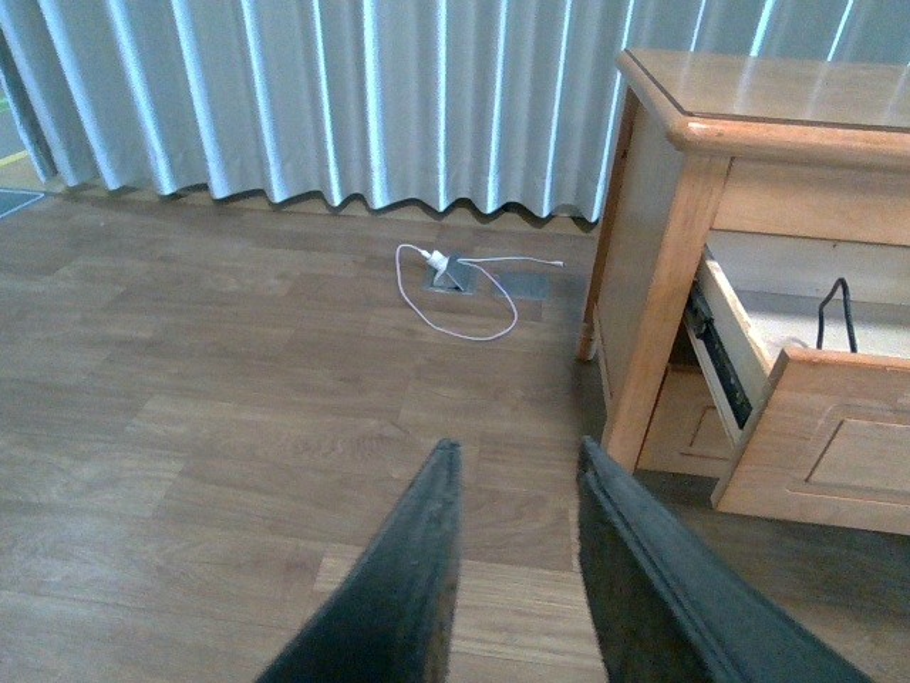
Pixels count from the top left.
1. Euclidean distance, fingertips → the honey-coloured drawer at (819, 437)?
A. 1283 mm
B. 2459 mm
C. 349 mm
D. 669 mm
C. 349 mm
